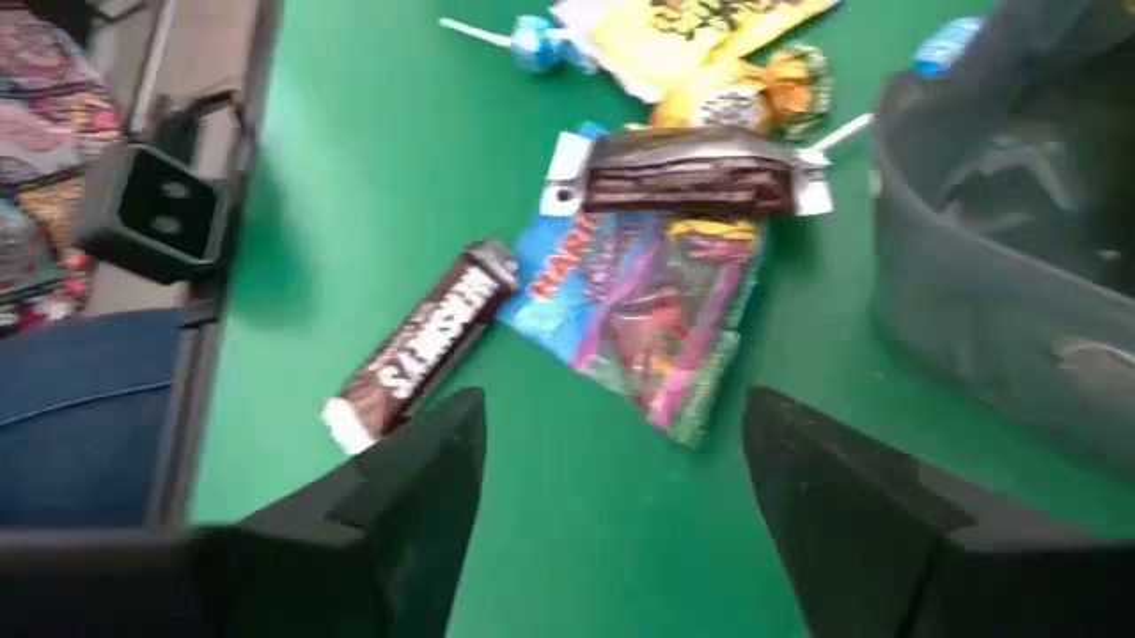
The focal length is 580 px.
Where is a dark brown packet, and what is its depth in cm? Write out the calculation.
Pixel: (415, 357)
Opposite edges: (337, 442), (508, 253)
Size in the image = sqrt((508 - 337)^2 + (442 - 253)^2) = 255 px
Real size ≈ 8.9 cm
Depth = focal length * real size / size in the image = 580 * 8.9 / 255 = 20.2 cm
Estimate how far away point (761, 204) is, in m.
0.15
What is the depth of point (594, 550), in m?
0.16
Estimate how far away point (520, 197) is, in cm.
21.8
